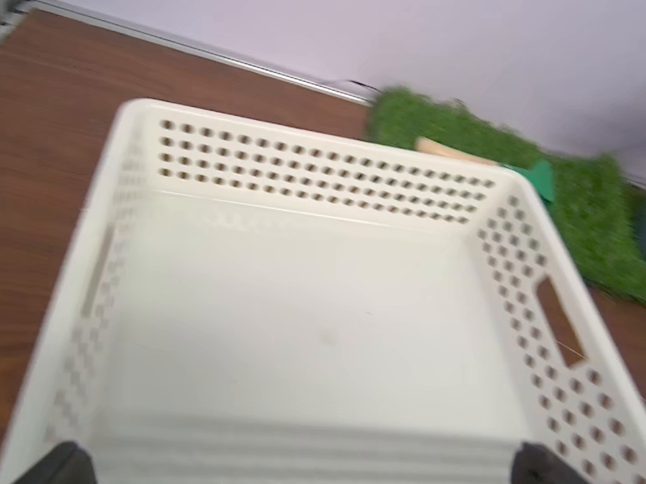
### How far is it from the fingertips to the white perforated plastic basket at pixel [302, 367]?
around 8.7 inches

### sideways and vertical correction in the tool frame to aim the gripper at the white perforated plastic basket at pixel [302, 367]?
0.2 inches right, 5.8 inches down

